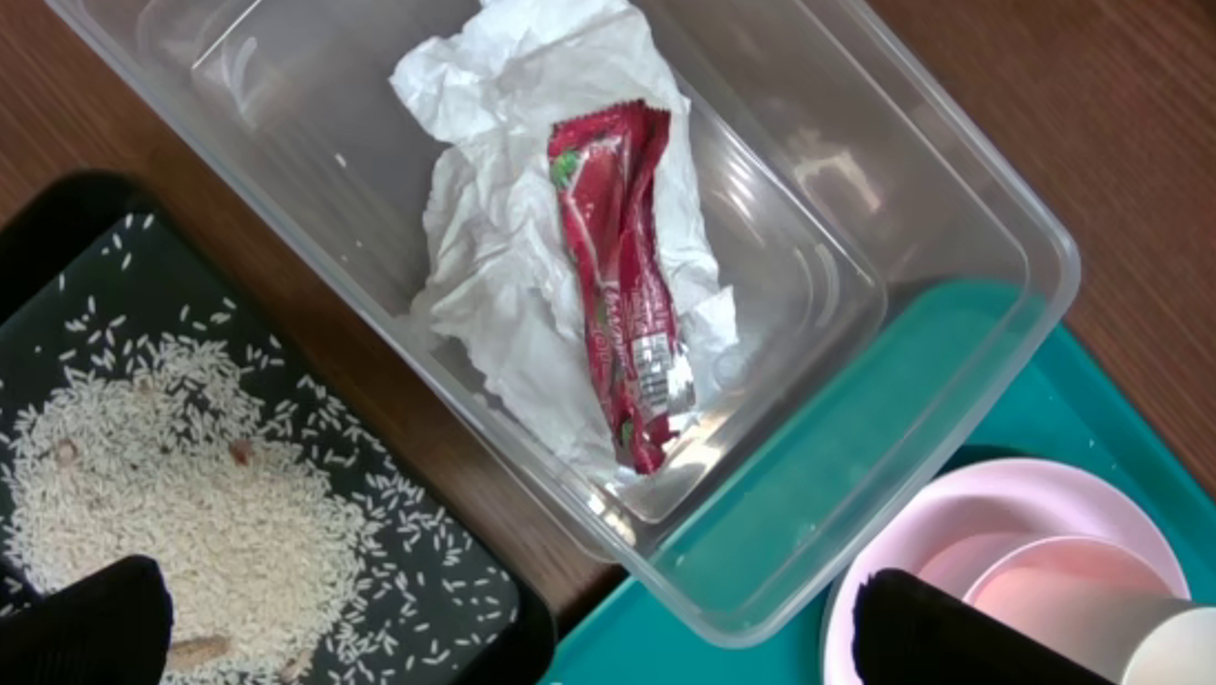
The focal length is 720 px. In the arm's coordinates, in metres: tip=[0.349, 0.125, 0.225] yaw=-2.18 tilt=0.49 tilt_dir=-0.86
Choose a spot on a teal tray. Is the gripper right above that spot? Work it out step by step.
Teal tray: at (639, 683)
Going straight down, the gripper lands at: (448, 426)
Offset right in the image: about 0.089 m
Offset up in the image: about -0.119 m
Image right, in the arm's axes = (cos(yaw), sin(yaw)) = (cos(-2.18), sin(-2.18)) = (-0.572, -0.820)
Image up, in the arm's axes = (-sin(yaw), cos(yaw)) = (0.820, -0.572)
Move = offset right * image right + offset up * image up = 0.089 * (-0.572, -0.820) + (-0.119) * (0.820, -0.572) = (-0.148, -0.005) m
New position = tip + move = (0.349, 0.125) + (-0.148, -0.005) = (0.201, 0.120) m
Distance to move = sqrt((-0.148)^2 + (-0.005)^2) = 0.148 m
Lined up (within 0.02 m)? 0.148 >= 0.02, so no
